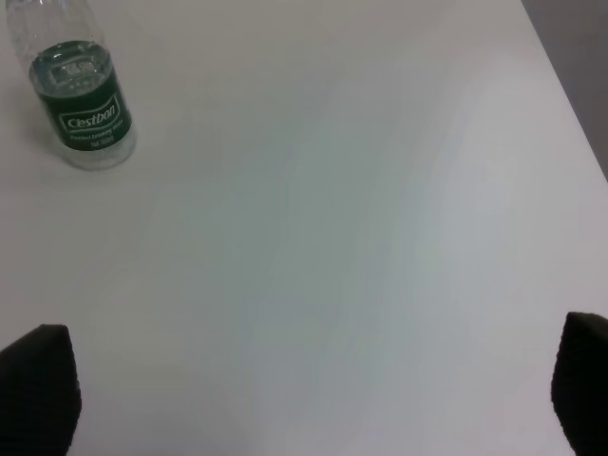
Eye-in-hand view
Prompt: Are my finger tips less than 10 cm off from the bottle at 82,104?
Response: No

